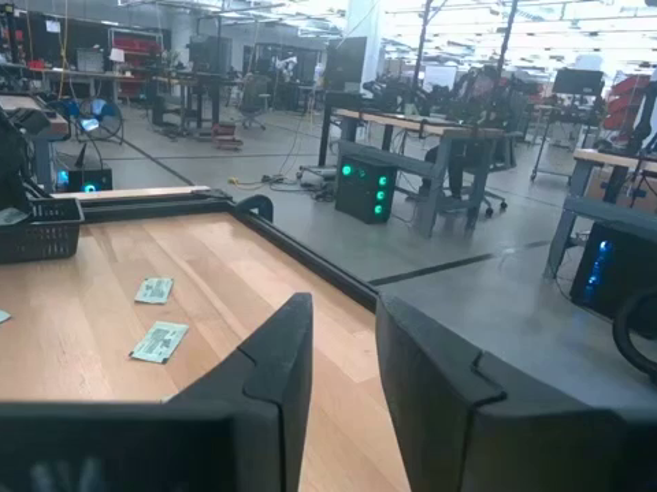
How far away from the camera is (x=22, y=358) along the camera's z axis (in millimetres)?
364

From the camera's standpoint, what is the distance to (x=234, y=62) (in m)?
4.403

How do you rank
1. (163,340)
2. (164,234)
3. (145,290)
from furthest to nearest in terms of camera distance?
(164,234)
(145,290)
(163,340)

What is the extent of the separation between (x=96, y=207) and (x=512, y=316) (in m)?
2.178

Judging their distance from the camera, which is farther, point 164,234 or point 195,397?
point 164,234

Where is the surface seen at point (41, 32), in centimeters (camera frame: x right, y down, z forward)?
(-240.3, -179.9, 349.3)

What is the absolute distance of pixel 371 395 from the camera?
38.5cm

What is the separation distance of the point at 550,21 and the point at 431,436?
15.878 ft

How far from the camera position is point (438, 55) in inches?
156.44

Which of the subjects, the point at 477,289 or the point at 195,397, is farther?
the point at 477,289

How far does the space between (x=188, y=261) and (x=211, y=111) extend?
4327 millimetres

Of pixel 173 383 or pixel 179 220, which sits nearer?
pixel 173 383

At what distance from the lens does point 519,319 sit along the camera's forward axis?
2.375 meters

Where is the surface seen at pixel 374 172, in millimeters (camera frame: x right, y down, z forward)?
(347, -566, 3452)

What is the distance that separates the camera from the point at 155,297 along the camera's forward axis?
0.491 metres

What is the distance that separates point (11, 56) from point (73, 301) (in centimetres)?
392.3

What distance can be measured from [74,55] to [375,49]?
267.7 centimetres

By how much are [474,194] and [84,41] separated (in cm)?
364.1

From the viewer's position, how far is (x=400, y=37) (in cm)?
396.2

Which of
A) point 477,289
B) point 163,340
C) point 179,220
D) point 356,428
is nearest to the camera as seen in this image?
point 356,428

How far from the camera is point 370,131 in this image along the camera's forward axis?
3967 millimetres

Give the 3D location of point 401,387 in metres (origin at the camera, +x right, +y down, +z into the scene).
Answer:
(0.014, 0.027, 0.087)

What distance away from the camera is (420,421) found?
78mm
